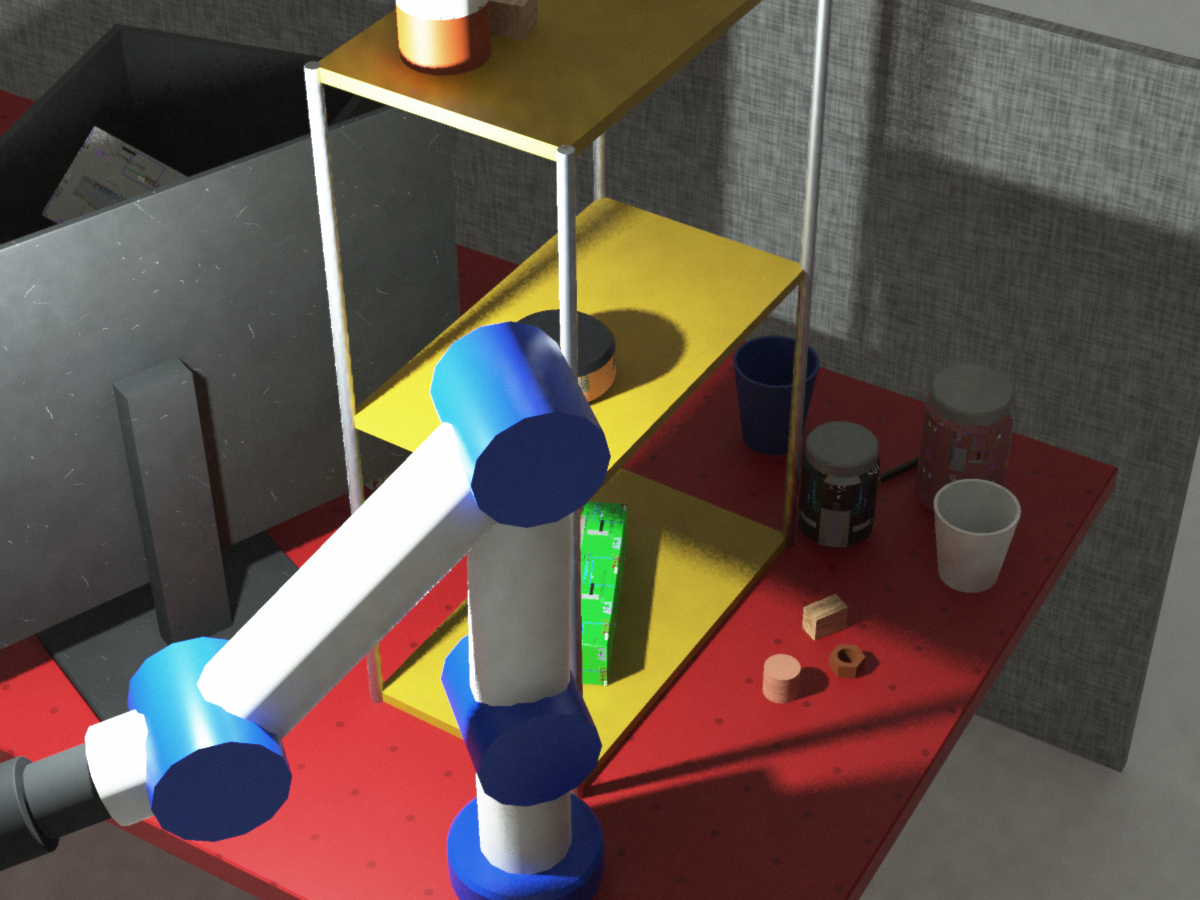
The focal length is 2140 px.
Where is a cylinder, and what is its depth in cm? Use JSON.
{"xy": [781, 678], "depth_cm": 174.3}
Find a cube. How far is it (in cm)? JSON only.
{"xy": [513, 18], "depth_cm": 140.6}
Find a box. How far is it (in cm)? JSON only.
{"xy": [601, 584], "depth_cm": 178.8}
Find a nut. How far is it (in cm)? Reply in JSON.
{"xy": [849, 655], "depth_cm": 179.3}
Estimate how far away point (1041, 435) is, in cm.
236.6
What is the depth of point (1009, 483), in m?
1.971
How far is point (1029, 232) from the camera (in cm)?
222.3
